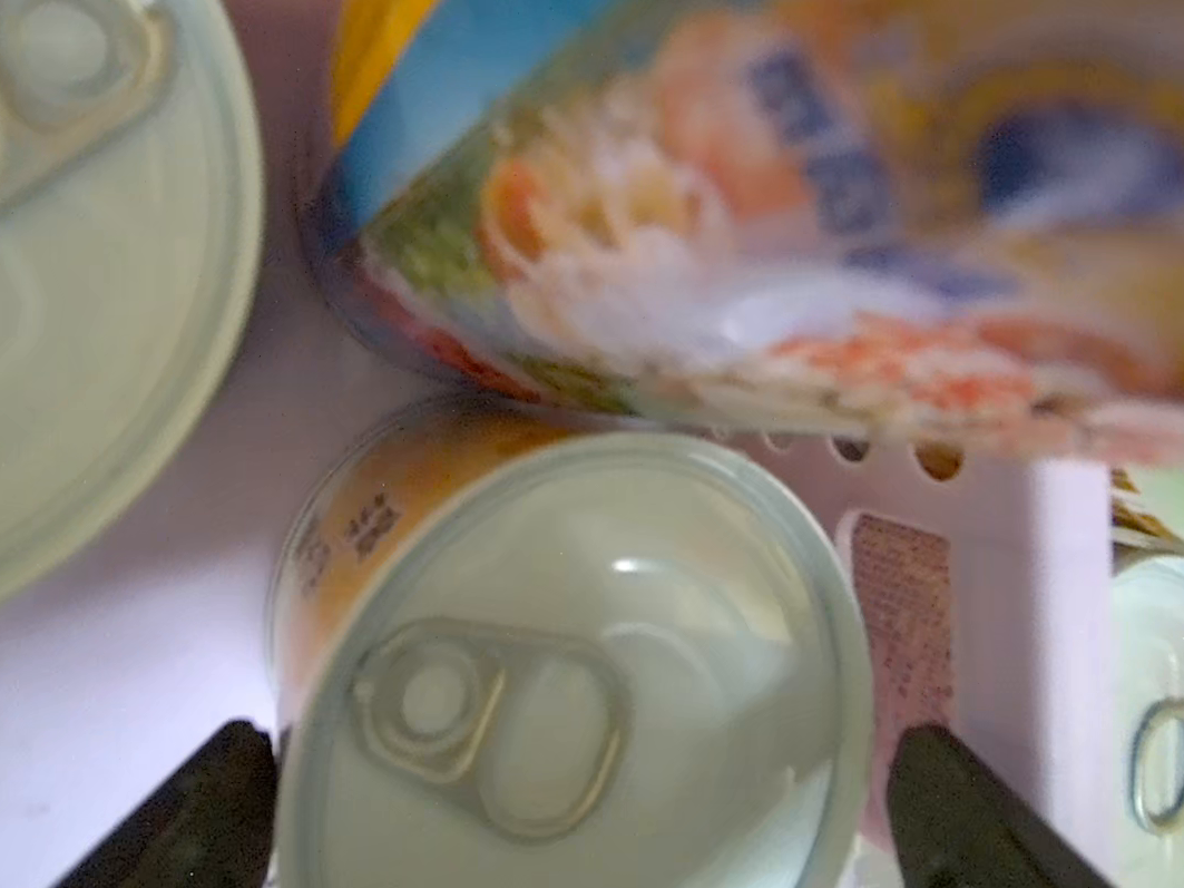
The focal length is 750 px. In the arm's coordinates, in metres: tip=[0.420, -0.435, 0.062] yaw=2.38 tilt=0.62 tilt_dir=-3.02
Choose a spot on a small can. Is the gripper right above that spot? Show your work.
Small can: pixel (574, 715)
Spot straight below the gripper: (571, 765)
Offset right in the image: about -0.003 m
Offset up in the image: about 0.010 m
Image right, in the arm's axes = (cos(yaw), sin(yaw)) = (cos(2.38), sin(2.38)) = (-0.724, 0.690)
Image up, in the arm's axes = (-sin(yaw), cos(yaw)) = (-0.690, -0.724)
Move = offset right * image right + offset up * image up = -0.003 * (-0.724, 0.690) + 0.010 * (-0.690, -0.724) = (-0.005, -0.009) m
Goal = tip + move = (0.420, -0.435) + (-0.005, -0.009) = (0.415, -0.444) m
Length of the move = sqrt((-0.005)^2 + (-0.009)^2) = 0.010 m
Lined up (within 0.02 m)? 0.010 < 0.02, so yes
